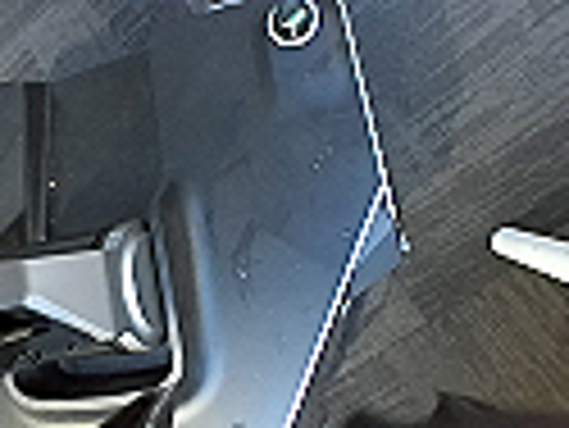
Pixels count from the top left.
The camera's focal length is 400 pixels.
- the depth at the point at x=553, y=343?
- about 63.2 cm
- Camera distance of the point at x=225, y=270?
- about 38.3 cm
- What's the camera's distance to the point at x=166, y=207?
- about 40.4 cm
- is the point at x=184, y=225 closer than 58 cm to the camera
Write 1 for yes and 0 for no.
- 1
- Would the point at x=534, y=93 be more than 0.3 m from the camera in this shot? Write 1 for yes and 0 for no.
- 1
